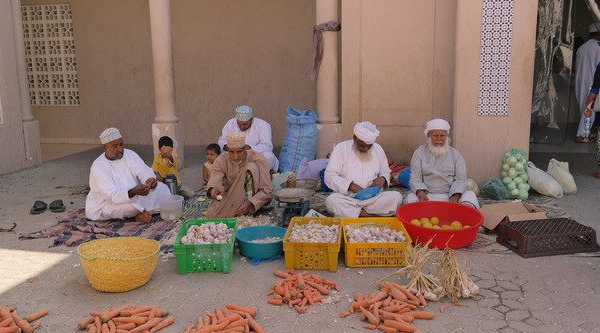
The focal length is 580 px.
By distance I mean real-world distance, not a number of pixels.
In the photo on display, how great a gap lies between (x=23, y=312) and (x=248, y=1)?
7155 millimetres

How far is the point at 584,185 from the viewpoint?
7.47 metres

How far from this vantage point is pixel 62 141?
456 inches

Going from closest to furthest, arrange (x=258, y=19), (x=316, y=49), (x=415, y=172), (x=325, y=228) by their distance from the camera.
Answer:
(x=325, y=228)
(x=415, y=172)
(x=316, y=49)
(x=258, y=19)

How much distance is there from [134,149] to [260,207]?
16.4 ft

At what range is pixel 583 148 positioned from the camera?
10007 millimetres

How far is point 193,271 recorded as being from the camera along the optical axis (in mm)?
4907

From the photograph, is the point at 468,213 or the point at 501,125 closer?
the point at 468,213

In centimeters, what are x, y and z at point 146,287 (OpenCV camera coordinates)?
(-121, 95, 463)

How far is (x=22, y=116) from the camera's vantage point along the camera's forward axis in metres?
9.23

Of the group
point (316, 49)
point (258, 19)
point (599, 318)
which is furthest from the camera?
point (258, 19)

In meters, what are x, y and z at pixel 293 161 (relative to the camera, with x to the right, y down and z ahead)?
(-0.09, -0.07, 8.12)

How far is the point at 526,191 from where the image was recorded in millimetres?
6911

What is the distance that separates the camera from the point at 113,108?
11128mm

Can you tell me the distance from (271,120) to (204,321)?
22.3 ft

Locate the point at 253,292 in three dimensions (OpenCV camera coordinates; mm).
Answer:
(-358, 971, 4515)

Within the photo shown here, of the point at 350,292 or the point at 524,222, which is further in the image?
the point at 524,222

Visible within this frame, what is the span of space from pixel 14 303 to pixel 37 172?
502 centimetres

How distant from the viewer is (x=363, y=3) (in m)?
7.63

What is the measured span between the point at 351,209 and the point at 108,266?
101 inches

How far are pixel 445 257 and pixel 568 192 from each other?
3.61 metres

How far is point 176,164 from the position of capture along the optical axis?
7.48 meters

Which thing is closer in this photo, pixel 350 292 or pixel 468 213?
pixel 350 292
